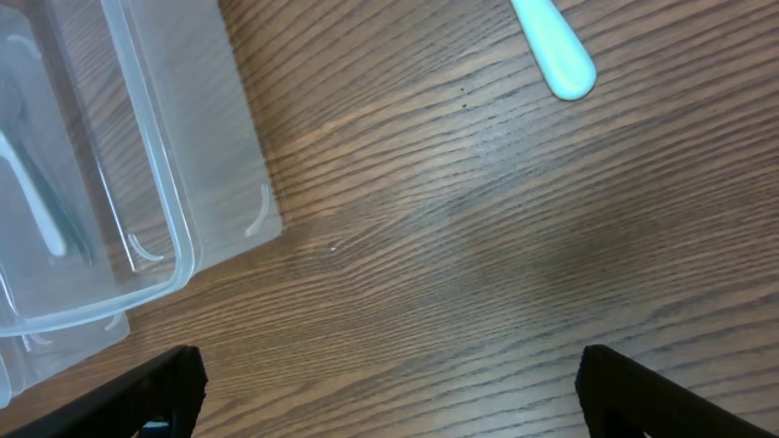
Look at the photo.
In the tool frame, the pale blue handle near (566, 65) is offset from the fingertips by 4 inches to the right, 2 inches up and 6 inches forward.
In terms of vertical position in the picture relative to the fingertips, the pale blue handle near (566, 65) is further up.
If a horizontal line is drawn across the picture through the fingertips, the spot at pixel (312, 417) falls below it.
